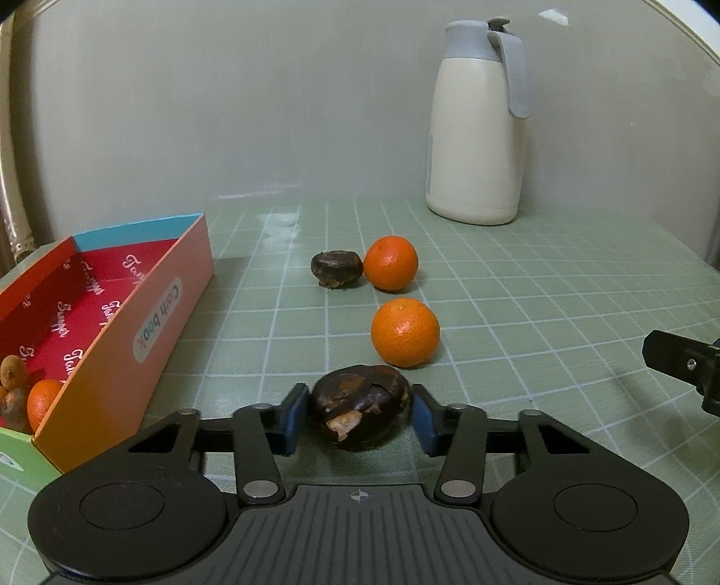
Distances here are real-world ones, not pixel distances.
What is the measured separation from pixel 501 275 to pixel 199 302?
0.257 m

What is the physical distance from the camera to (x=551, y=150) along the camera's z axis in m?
0.446

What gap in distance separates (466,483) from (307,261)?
0.263 m

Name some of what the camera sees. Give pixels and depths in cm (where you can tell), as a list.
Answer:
- cream thermos jug [477,144]: 33.0 cm
- open cardboard box [171,306]: 19.5 cm
- green gridded table [540,315]: 22.8 cm
- dark chestnut [360,412]: 12.2 cm
- small orange fruit [43,403]

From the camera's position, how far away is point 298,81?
0.389 m

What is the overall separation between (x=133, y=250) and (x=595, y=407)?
1.249 ft

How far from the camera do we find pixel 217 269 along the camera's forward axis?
294 mm

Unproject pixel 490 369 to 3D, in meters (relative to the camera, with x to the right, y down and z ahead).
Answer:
(0.076, 0.033, 0.183)

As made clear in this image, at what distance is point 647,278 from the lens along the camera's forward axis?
28.2 centimetres

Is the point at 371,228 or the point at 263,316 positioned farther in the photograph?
the point at 371,228

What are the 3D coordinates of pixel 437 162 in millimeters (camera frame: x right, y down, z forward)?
(96, -182, 375)

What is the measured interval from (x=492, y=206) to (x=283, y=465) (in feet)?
1.185

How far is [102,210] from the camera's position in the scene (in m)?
0.457

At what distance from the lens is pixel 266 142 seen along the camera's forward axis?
0.434 metres

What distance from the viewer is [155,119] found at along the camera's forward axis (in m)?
0.391

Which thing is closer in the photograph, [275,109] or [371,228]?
[371,228]

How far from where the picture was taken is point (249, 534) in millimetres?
47

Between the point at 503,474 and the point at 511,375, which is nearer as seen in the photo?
the point at 503,474
